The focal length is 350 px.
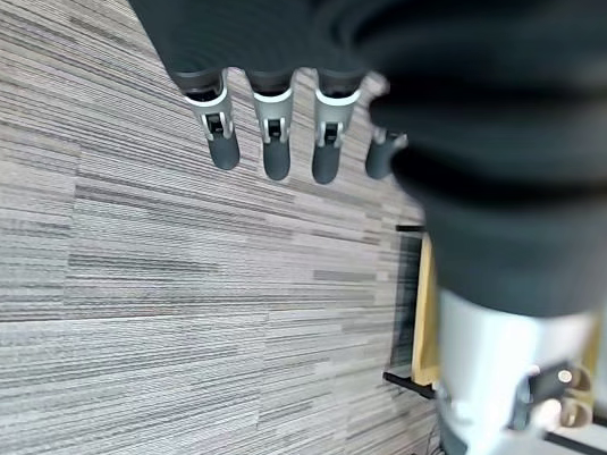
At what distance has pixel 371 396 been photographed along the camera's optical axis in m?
1.087

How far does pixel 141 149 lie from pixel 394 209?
2.497 feet

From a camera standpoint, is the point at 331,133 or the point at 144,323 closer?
the point at 331,133

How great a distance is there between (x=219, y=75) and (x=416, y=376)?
47.67 inches

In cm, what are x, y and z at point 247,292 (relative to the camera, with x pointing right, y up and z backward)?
(-11.9, -14.1, -77.3)

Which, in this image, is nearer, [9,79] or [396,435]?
[9,79]

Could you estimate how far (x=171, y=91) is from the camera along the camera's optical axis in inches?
24.43

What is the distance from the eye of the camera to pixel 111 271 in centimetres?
58.7

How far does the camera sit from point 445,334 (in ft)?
0.271

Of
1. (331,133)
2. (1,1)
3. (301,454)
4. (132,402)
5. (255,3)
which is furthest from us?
(301,454)

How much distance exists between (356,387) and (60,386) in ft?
2.453

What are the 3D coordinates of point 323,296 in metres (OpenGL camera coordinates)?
(0.055, -0.182, -0.922)

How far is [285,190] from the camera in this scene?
816 millimetres

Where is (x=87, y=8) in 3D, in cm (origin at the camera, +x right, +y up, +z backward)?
(-30.6, 31.2, -52.9)

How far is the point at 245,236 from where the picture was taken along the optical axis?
0.757 metres

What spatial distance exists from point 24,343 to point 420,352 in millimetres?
1020

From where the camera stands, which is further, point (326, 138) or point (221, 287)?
point (221, 287)

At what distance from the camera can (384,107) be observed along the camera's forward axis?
6.3 cm

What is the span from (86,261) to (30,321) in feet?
0.345

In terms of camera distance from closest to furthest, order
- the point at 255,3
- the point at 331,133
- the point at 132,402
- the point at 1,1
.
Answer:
the point at 255,3, the point at 331,133, the point at 1,1, the point at 132,402

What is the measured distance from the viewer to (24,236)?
0.505 m

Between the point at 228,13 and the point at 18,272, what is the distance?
58.4 centimetres

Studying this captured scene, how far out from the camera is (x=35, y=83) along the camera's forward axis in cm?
49.8
